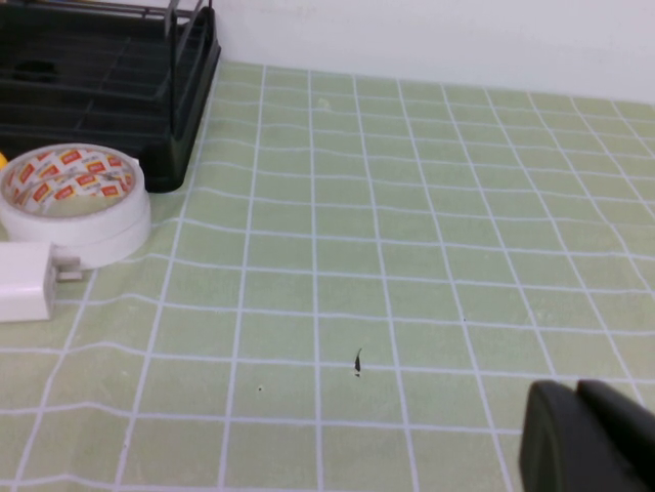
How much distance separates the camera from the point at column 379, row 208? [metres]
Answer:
roughly 0.513 m
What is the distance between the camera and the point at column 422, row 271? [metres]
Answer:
roughly 0.462 m
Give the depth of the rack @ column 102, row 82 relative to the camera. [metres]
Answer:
roughly 0.566 m
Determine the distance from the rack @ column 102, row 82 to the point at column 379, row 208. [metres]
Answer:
roughly 0.277 m
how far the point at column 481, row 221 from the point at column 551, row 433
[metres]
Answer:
roughly 0.436 m
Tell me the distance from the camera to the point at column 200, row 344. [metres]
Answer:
roughly 0.381 m
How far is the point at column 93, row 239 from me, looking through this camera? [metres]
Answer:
roughly 0.404 m
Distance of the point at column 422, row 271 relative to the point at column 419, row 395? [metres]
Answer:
roughly 0.113 m
